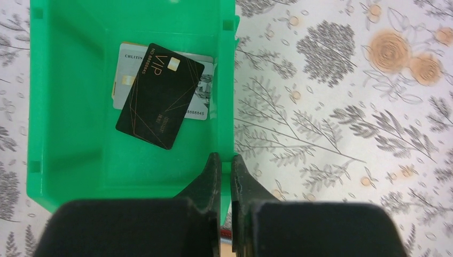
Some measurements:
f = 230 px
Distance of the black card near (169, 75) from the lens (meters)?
0.207 meters

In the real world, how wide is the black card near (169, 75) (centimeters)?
5.1 centimeters

